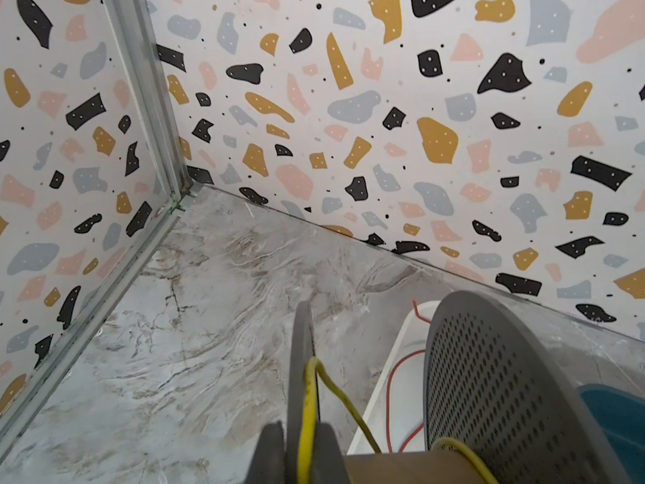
Between the spot at pixel x=616, y=260 and the spot at pixel x=536, y=119, the one that comes first in depth is the spot at pixel x=536, y=119.
Between the spot at pixel x=425, y=67 and the spot at pixel x=392, y=460, the one that comes first in depth is the spot at pixel x=392, y=460.
Between the spot at pixel x=80, y=3 and the spot at pixel x=89, y=208, the one that comes first in depth is the spot at pixel x=80, y=3.
The spot at pixel x=582, y=251 sits 493 mm from the camera.
The Euclidean distance from the spot at pixel x=616, y=260 to the spot at pixel x=582, y=251 measures 36 mm.
distance from the spot at pixel x=392, y=460 to the spot at pixel x=80, y=3 is roughly 478 mm
The straight-line distance between the spot at pixel x=89, y=208 and the spot at pixel x=425, y=67 is 429 mm.
